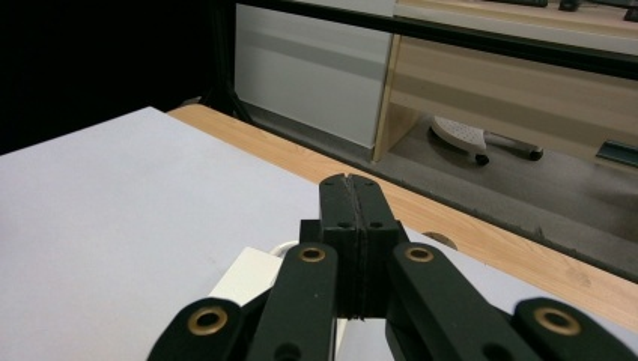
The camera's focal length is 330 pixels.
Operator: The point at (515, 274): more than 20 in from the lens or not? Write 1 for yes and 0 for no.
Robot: 0
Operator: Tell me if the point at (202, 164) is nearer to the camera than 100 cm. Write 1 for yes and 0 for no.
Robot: 1
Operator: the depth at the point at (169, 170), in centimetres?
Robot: It's roughly 45.3 cm from the lens.
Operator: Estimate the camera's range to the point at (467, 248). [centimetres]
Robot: Approximately 39.3 cm.
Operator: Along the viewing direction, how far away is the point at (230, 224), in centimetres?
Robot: Approximately 37.4 cm.
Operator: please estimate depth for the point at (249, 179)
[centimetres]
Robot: The camera is 44.7 cm from the point at (249, 179).
